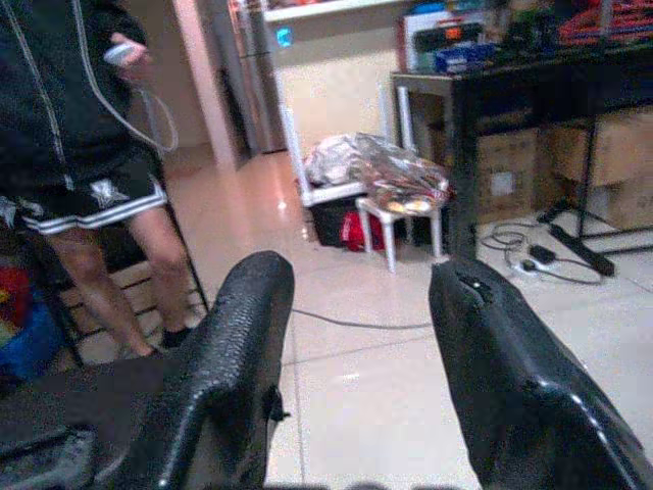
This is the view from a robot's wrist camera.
Operator: how far past point (68, 272) is point (453, 207), depth-wise
[metres] Number only.
Robot: 0.417
Operator: How distant is point (306, 434) from point (72, 279) (metres)? Number only.
Robot: 0.744
Operator: I need the actual distance from point (68, 272) to point (100, 303), not the on-screen one. [metres] Number only.
Robot: 0.118
Operator: Could you work out the distance between point (453, 207) and point (77, 277) (metres)? Number only.
Robot: 1.211
Operator: Let me know the depth of point (77, 277). [metres] Number only.
Robot: 1.099
Operator: Say the depth of point (306, 434). [metres] Number only.
Robot: 1.019
Operator: Where along the depth axis is point (72, 279), counting from the camera (metres)? Number only.
Robot: 1.122
Operator: How far off is point (100, 303) from whoever took this picture (metres)? Number only.
Robot: 1.150
